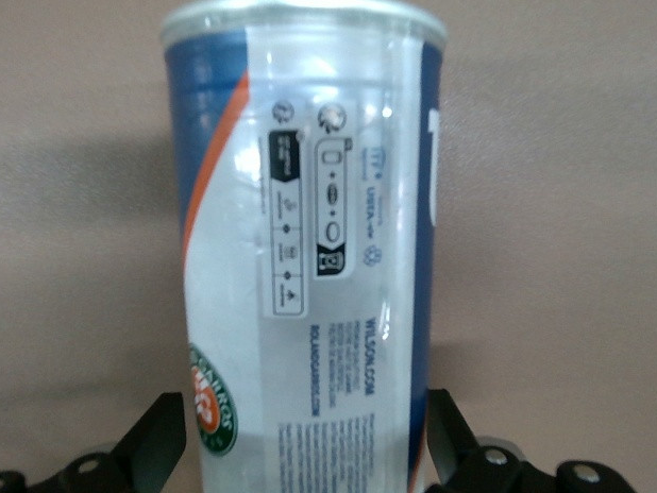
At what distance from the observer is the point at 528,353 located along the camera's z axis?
173 millimetres

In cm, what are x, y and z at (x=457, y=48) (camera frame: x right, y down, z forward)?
(4.7, -7.2, 14.8)

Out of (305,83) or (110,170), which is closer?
(305,83)

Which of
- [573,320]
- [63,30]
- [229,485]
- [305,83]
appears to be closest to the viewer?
[305,83]

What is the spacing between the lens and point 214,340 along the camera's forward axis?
0.11 metres

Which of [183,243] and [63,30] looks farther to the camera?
[63,30]

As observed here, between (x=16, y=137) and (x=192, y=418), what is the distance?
0.430 feet

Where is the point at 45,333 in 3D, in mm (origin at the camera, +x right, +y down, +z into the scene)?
(-117, 36, 169)

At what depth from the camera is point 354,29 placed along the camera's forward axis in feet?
0.30

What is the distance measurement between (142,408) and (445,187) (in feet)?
0.52

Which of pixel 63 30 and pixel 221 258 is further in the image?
pixel 63 30

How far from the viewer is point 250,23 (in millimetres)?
88

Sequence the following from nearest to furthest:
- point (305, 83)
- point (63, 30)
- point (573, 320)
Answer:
point (305, 83) → point (63, 30) → point (573, 320)

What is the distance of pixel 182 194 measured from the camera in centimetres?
10.6

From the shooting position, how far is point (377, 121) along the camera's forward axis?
0.10 metres

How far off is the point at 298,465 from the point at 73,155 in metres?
0.14

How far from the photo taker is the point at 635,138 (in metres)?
0.15

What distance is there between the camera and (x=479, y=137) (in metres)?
0.15

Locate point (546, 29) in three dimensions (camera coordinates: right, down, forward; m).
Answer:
(0.079, -0.079, 0.147)

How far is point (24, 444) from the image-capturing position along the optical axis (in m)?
0.18

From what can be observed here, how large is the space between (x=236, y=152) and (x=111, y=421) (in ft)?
0.48

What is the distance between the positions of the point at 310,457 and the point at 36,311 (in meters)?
0.13

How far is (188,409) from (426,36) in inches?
6.60
